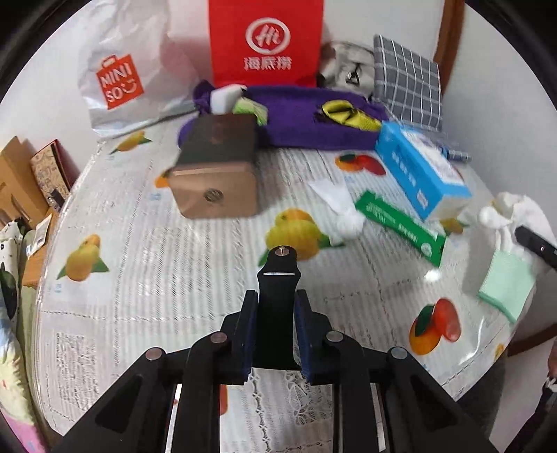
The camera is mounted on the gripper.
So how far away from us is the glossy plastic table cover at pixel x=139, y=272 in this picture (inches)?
The camera is 6.9 in from the glossy plastic table cover at pixel x=139, y=272.
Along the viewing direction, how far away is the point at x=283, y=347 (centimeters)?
Close to 10.8 cm.
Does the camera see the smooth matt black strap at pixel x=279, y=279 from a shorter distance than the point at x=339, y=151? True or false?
true
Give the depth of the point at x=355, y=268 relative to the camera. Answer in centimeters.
The depth is 19.1 cm.
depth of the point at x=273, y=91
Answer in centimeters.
It's about 37.2 cm away.
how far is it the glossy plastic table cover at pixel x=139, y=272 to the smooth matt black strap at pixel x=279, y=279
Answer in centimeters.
It's about 14.5 cm.
